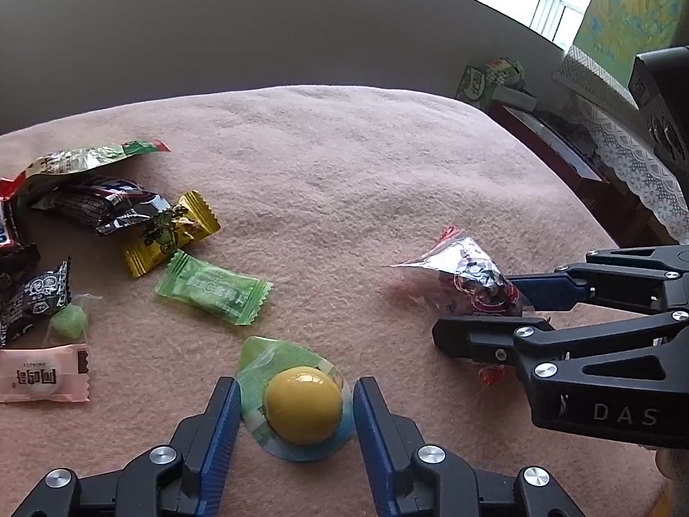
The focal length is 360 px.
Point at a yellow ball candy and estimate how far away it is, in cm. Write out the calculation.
Pixel: (302, 397)
Edges: (264, 405), (342, 405)
Apparent size = 342 - 264 = 78 px
True size: about 2.6 cm
Depth = focal length * true size / apparent size = 360 * 2.6 / 78 = 12.0 cm
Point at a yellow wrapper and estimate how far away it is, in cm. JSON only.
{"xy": [188, 221], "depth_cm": 16.2}
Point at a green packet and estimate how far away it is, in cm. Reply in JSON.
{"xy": [234, 297], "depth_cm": 14.7}
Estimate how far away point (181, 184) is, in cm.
18.8
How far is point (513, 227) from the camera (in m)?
0.21
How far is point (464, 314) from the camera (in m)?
0.15
